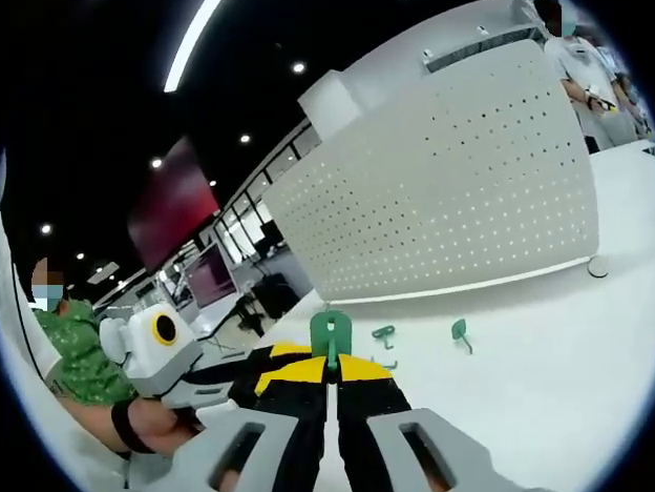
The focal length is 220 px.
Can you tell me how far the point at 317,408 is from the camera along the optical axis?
0.061 m

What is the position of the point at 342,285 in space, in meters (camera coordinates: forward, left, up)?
(0.571, -0.039, -0.102)

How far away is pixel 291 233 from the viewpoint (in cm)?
59.3

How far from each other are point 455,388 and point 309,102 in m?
3.245

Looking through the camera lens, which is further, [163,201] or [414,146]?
[163,201]

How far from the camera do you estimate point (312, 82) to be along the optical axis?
270.6 centimetres

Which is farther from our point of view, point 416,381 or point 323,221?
point 323,221

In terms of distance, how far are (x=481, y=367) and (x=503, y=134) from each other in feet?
1.068

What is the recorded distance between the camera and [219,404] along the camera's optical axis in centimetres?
10.3

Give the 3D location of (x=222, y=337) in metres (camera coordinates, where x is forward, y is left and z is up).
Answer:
(3.350, 1.865, -1.600)

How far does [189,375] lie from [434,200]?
40.1 centimetres

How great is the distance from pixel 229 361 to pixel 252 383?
50mm

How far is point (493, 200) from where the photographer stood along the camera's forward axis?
0.887 feet

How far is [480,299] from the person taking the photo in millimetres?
318

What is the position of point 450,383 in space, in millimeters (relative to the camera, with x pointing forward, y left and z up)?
(214, -159, -176)

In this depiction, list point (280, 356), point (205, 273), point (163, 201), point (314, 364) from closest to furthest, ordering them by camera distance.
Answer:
1. point (314, 364)
2. point (280, 356)
3. point (163, 201)
4. point (205, 273)

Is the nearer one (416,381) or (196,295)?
(416,381)

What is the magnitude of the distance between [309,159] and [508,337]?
481 mm

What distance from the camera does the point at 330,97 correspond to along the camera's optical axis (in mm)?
2394

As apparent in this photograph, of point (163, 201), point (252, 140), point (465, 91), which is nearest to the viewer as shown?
point (465, 91)

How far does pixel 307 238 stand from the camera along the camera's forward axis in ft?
1.847

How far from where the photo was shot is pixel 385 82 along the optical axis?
214.9 centimetres

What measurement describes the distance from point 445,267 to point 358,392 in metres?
0.371
